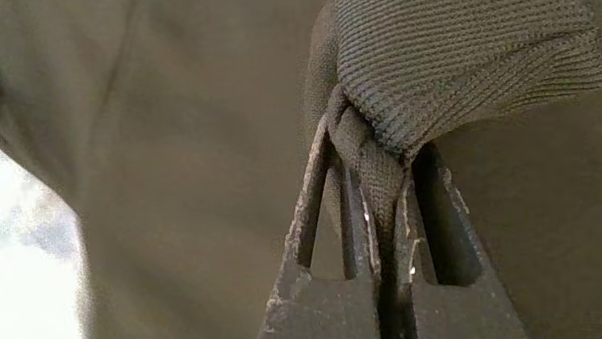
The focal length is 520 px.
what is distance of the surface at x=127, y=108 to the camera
26.5 centimeters
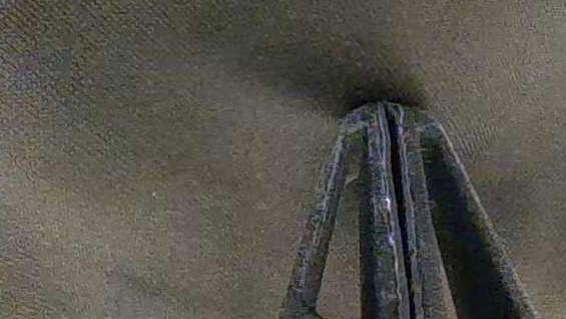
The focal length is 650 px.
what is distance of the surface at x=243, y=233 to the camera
15.3 centimeters
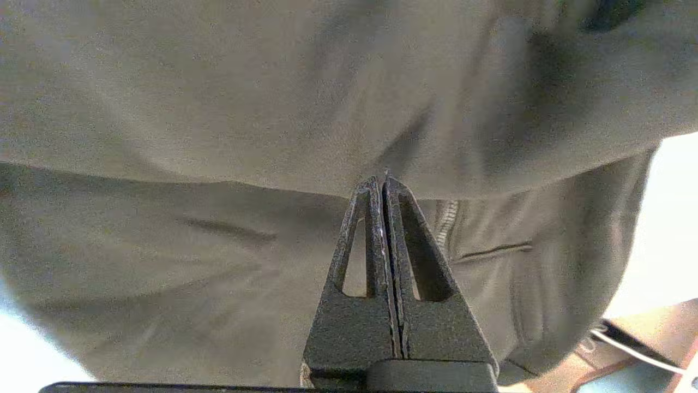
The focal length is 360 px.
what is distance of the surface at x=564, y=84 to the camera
22.3 centimeters
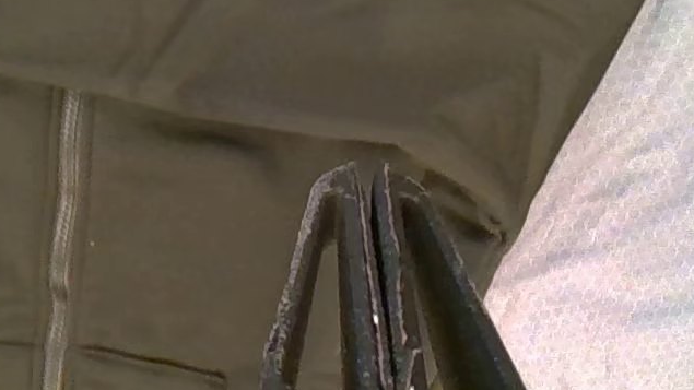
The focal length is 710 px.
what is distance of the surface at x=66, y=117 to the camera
32.8 centimeters
